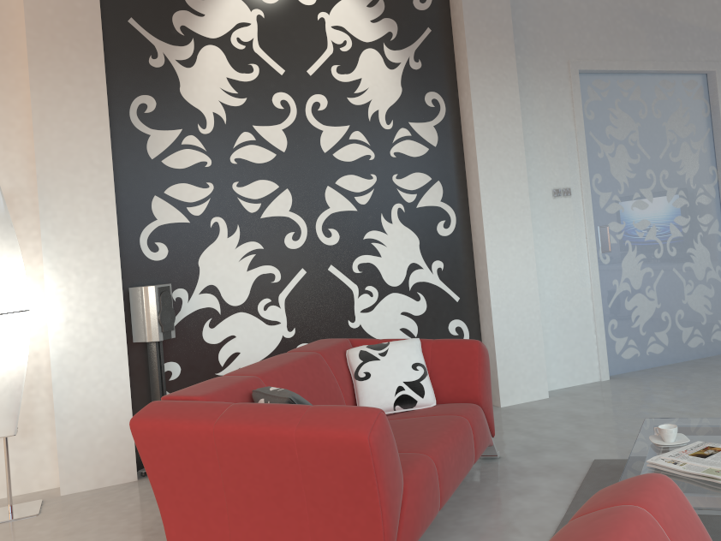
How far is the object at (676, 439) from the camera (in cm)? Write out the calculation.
Endpoints: (649, 439), (689, 439)
Actual size ≈ 16.9 cm
Size in the image = 689 - 649 = 40 px
Focal length ≈ 760 px
Depth = focal length × actual size / size in the image = 760 × 16.9 / 40 = 321.1 cm
